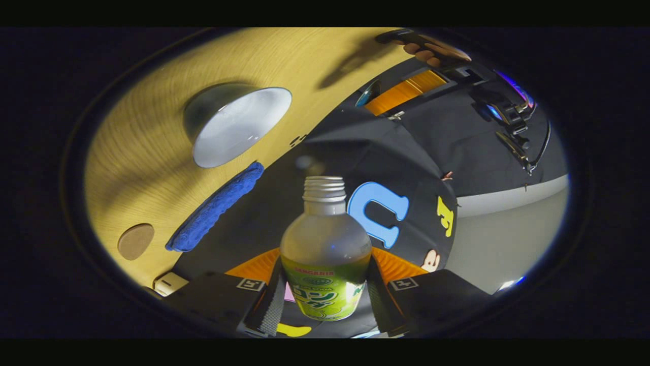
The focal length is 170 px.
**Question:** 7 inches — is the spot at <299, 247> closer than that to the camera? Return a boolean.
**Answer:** true

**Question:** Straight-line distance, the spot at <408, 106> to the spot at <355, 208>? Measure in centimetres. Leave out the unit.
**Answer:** 56.9

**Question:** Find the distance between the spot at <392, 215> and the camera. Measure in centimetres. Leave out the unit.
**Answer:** 61.0

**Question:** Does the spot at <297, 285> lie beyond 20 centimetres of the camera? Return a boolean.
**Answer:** false

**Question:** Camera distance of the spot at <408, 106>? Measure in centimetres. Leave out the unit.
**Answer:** 57.6

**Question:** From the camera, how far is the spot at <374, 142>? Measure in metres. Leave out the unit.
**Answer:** 0.624

